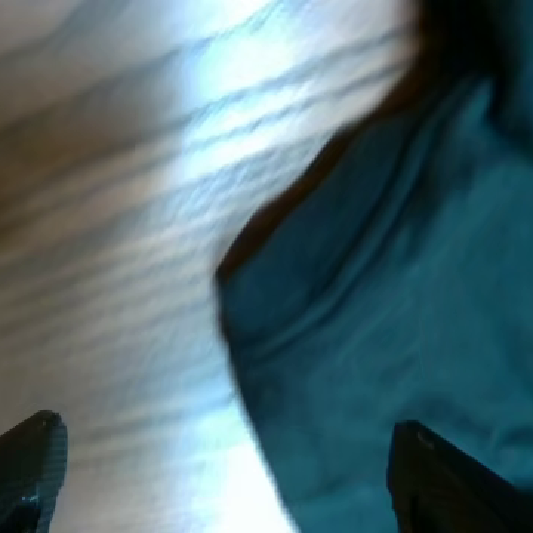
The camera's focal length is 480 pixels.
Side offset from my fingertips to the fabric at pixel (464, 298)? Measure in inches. right by 3.1 in
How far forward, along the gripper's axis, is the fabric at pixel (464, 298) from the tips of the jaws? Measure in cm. approximately 7.0 cm
